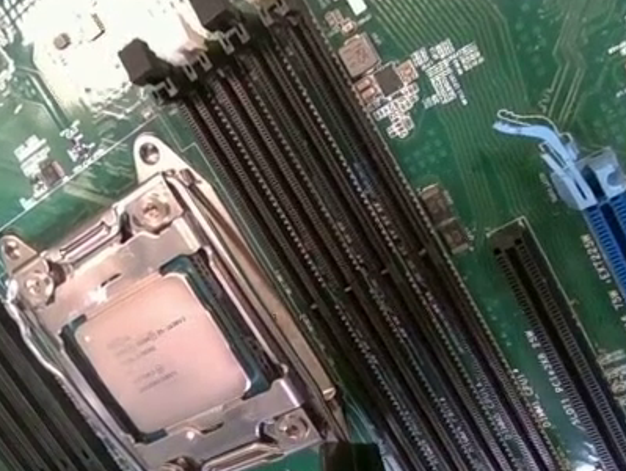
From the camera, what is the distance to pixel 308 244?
14.8 centimetres

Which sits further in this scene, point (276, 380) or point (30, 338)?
point (30, 338)

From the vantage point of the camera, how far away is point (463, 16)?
0.432 ft

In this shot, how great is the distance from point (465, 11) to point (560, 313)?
6.6 cm

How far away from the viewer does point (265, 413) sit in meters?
0.163

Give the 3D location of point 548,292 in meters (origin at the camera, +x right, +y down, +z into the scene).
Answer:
(0.050, 0.012, 0.132)

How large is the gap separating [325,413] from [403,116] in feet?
0.260

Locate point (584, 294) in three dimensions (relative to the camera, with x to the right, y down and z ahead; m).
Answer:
(0.062, 0.014, 0.142)

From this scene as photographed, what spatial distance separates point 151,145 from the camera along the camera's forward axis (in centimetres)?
15.8

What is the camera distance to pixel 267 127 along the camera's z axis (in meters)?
0.143

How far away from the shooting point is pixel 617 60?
5.01 inches

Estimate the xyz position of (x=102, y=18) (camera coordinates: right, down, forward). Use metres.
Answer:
(-0.051, -0.052, 0.151)

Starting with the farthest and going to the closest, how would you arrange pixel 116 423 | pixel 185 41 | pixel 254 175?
pixel 116 423
pixel 254 175
pixel 185 41

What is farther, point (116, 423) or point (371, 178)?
point (116, 423)

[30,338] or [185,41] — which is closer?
[185,41]

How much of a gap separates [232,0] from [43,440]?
148mm

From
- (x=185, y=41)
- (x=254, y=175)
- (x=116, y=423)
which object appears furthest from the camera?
(x=116, y=423)

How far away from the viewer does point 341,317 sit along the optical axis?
0.507 ft

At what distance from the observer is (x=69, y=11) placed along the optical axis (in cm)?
15.3

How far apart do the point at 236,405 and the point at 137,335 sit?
0.033 meters

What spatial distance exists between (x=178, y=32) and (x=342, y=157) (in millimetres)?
45

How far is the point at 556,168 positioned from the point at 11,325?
0.158 meters

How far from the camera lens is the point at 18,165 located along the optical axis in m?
0.169
